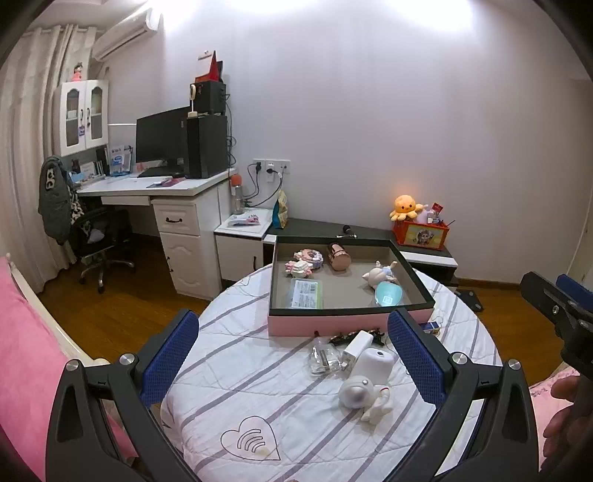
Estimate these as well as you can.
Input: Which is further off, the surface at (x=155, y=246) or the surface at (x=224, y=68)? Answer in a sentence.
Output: Seen from the camera, of the surface at (x=155, y=246) and the surface at (x=224, y=68) the further one is the surface at (x=155, y=246).
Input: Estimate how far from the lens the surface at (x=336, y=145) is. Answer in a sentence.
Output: The range from the camera to the surface at (x=336, y=145) is 1305 millimetres.
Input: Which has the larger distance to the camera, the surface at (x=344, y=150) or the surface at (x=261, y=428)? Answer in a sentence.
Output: Between the surface at (x=344, y=150) and the surface at (x=261, y=428), the more distant from the lens is the surface at (x=344, y=150).
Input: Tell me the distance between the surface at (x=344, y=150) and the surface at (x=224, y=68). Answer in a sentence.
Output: The actual distance between the surface at (x=344, y=150) and the surface at (x=224, y=68) is close to 1004 millimetres.
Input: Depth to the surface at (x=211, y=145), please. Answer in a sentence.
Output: The surface at (x=211, y=145) has a depth from the camera of 1178 millimetres.
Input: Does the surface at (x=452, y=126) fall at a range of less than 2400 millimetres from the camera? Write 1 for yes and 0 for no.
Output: 1
